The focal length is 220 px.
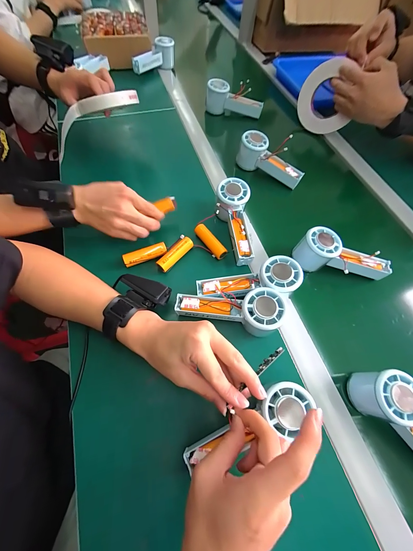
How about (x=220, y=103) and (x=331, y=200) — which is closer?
(x=220, y=103)

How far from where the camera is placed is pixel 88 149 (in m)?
0.529

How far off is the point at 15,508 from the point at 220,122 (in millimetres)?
827

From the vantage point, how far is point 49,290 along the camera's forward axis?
0.286 metres

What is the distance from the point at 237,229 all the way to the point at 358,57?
494 millimetres

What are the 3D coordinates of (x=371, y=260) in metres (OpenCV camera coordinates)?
(0.269, -0.024, 0.365)

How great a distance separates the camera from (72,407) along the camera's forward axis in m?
0.287

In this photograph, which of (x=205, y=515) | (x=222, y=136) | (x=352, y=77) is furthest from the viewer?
(x=222, y=136)

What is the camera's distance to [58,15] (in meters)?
0.857

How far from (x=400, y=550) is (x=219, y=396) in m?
0.247

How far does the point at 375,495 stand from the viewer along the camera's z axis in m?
0.254

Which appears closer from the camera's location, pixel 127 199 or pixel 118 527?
pixel 118 527

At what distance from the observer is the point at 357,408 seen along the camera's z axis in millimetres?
299

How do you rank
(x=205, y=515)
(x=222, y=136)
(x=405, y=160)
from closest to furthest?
1. (x=205, y=515)
2. (x=405, y=160)
3. (x=222, y=136)

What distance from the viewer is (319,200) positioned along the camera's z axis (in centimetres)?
73.1

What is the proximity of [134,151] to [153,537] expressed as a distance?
0.655 meters

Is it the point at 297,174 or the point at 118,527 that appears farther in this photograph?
the point at 297,174

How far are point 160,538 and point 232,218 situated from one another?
16.59 inches

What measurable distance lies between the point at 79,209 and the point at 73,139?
0.285 m

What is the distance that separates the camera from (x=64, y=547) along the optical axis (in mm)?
321

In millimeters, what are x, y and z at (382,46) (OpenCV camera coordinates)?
(381, -495, 486)

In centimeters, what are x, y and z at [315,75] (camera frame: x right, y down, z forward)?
(25.5, -46.9, 52.6)

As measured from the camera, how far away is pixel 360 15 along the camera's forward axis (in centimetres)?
79.6
